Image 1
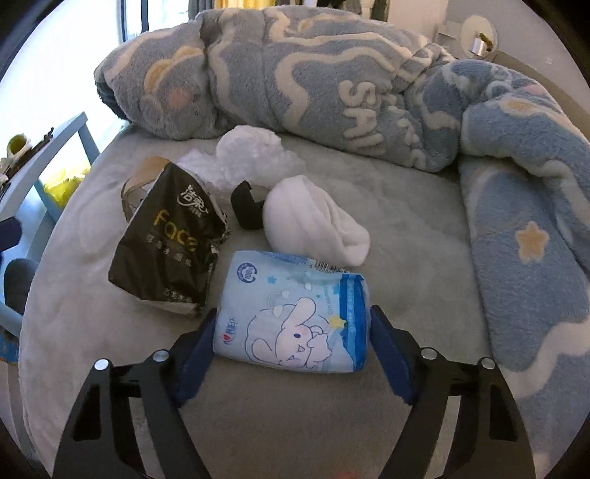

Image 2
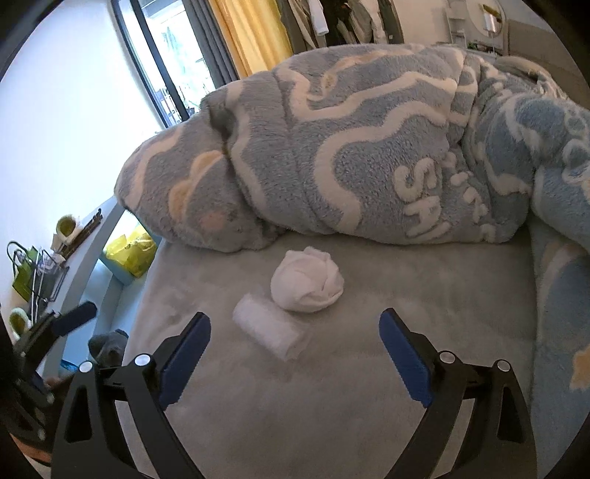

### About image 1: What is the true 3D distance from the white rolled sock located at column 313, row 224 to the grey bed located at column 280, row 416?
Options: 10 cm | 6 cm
10 cm

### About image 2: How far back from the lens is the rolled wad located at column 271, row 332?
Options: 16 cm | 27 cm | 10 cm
16 cm

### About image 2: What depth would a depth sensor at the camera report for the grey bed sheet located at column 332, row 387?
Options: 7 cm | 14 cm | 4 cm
14 cm

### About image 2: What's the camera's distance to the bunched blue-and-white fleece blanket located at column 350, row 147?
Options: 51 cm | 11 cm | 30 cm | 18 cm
18 cm

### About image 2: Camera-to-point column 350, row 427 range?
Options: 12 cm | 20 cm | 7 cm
12 cm

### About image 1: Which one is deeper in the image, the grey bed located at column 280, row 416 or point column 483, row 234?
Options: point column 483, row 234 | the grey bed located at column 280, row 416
point column 483, row 234

